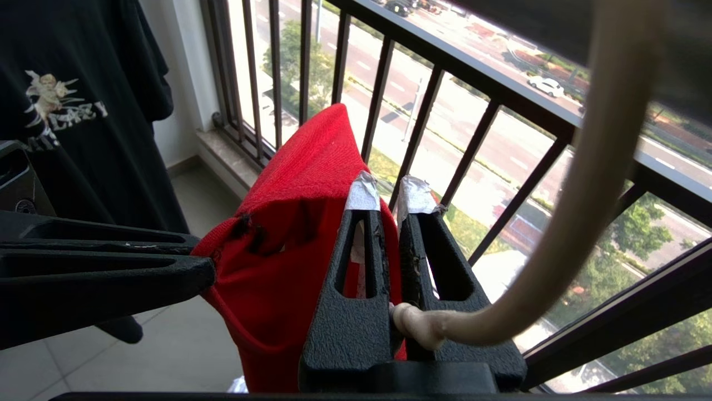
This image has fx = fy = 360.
Depth to the spot at pixel (x=291, y=124), please. Answer in feet. Number only.
4.5
The spot at pixel (x=206, y=213) and the spot at pixel (x=48, y=357): which one is nearer to the camera?
spot at pixel (x=48, y=357)
What's farther from the viewpoint: the spot at pixel (x=535, y=372) or the spot at pixel (x=100, y=367)?
spot at pixel (x=100, y=367)
Let me check the distance from the spot at pixel (x=291, y=124) to the spot at pixel (x=206, y=213). Answer in feet. Number only.
2.1
